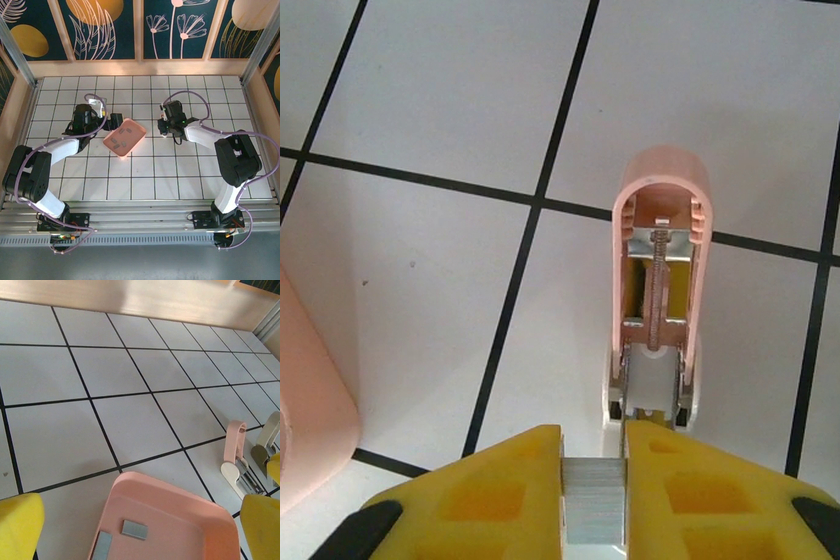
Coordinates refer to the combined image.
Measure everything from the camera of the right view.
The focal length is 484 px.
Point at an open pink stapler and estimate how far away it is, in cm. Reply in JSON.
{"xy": [656, 280], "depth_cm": 12.2}
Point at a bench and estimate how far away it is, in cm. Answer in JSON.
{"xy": [436, 85], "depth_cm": 19.2}
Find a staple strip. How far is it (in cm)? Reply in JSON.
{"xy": [595, 511], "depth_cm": 9.1}
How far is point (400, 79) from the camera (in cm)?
19.4
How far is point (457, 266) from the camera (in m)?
0.173
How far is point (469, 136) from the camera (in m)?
0.185
